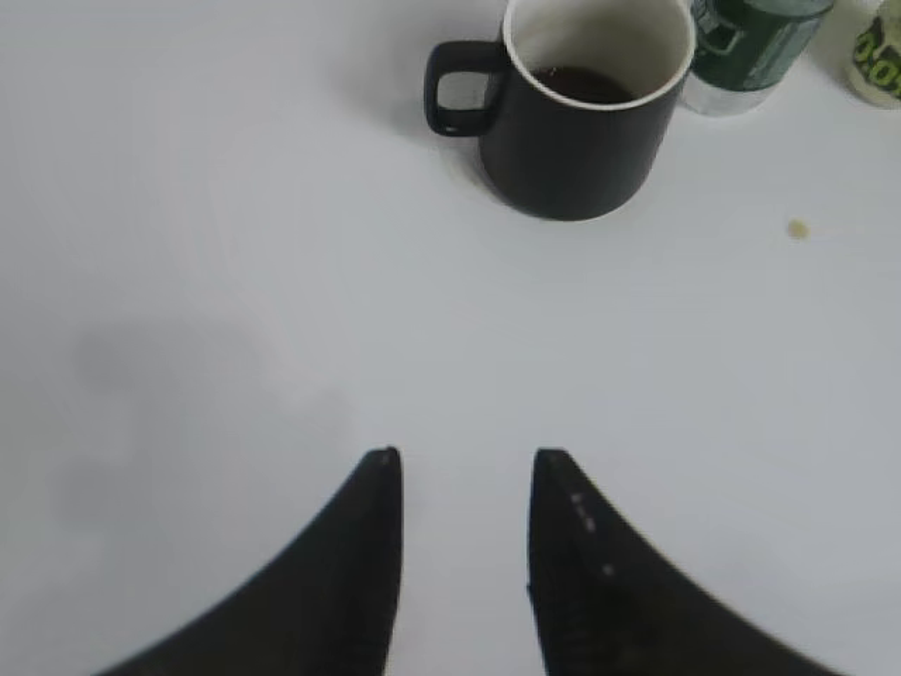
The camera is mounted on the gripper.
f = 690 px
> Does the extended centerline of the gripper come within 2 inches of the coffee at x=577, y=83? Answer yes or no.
no
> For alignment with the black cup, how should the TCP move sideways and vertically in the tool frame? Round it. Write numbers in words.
two inches to the right; one inch up
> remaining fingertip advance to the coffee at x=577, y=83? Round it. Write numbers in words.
eleven inches
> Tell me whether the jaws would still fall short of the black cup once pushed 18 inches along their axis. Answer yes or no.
no
